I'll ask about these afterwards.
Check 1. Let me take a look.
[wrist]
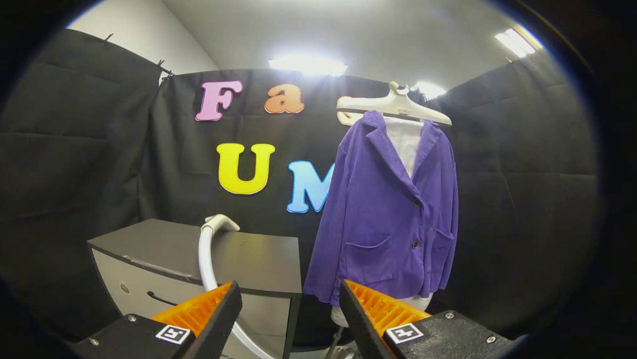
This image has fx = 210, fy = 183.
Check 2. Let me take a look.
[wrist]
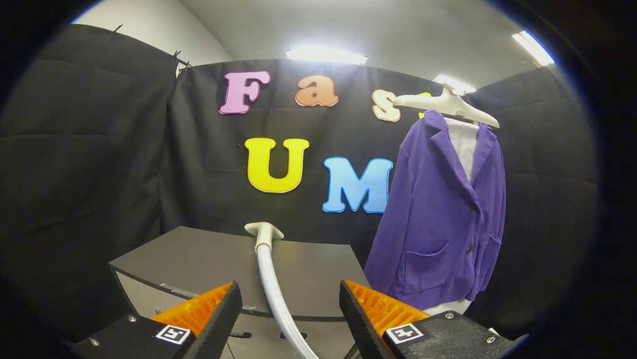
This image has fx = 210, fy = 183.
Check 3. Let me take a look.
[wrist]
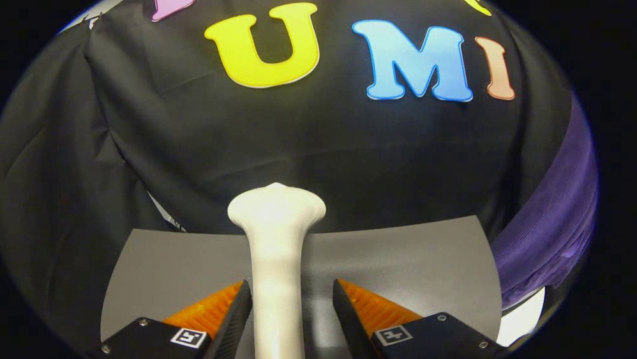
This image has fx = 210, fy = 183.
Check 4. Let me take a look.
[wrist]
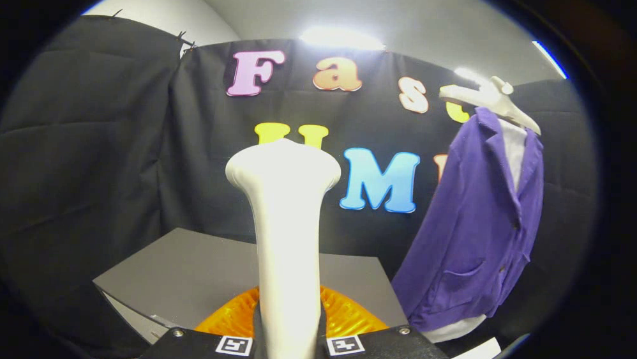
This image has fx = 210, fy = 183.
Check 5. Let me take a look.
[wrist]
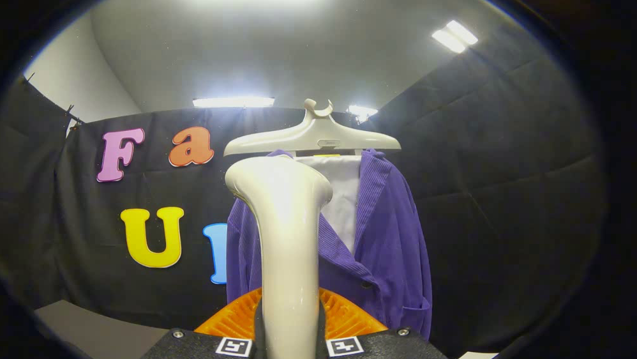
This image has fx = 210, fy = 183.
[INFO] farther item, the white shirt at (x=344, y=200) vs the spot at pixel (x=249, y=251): white shirt at (x=344, y=200)
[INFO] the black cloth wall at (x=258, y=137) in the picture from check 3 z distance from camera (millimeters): 629
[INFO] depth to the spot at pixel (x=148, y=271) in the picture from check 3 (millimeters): 188
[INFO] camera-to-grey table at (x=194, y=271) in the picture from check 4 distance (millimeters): 314
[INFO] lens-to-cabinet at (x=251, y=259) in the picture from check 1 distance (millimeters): 426
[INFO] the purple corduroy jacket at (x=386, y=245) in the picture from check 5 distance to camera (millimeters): 345
